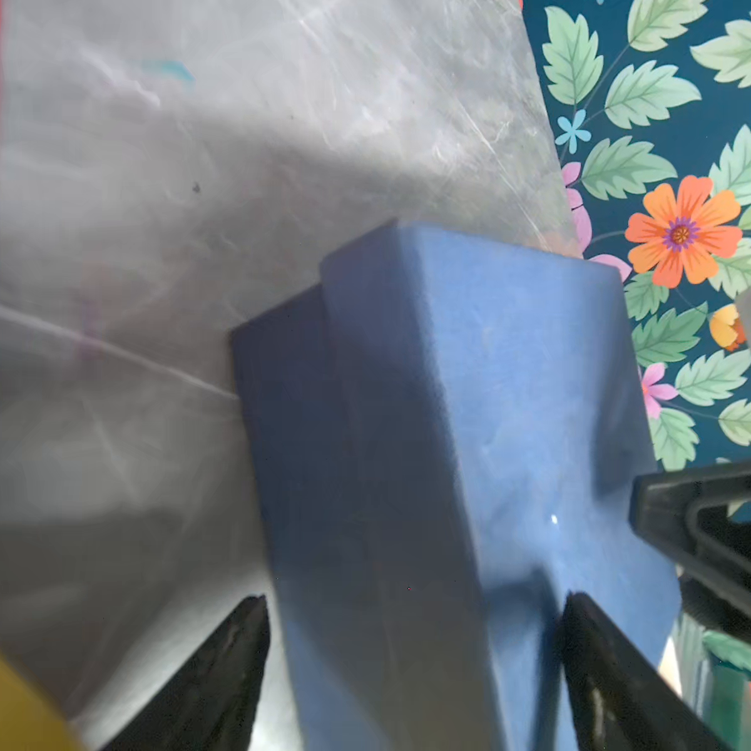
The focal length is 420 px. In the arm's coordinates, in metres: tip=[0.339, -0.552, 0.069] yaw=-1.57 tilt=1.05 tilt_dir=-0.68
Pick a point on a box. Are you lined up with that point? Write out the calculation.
Box: at (427, 423)
Where the gripper would land if it went straight down: (417, 622)
Gap right in the picture ≈ -0.019 m, after correcting for the viewing angle (in raw pixels, the point is right of the landing spot)
Gap up in the picture ≈ 0.037 m
Picture right, in the arm's axes = (cos(yaw), sin(yaw)) = (cos(-1.57), sin(-1.57)) = (0.001, -1.000)
Picture up, in the arm's axes = (-sin(yaw), cos(yaw)) = (1.000, 0.001)
Move = gap right · picture right + gap up · picture up = -0.019 · (0.001, -1.000) + 0.037 · (1.000, 0.001) = (0.037, 0.019) m
Target = tip + move = (0.339, -0.552) + (0.037, 0.019) = (0.376, -0.533) m
Distance to move = √(0.037² + 0.019²) = 0.042 m
Lined up (within 0.02 m)? 0.042 ≥ 0.02, so no
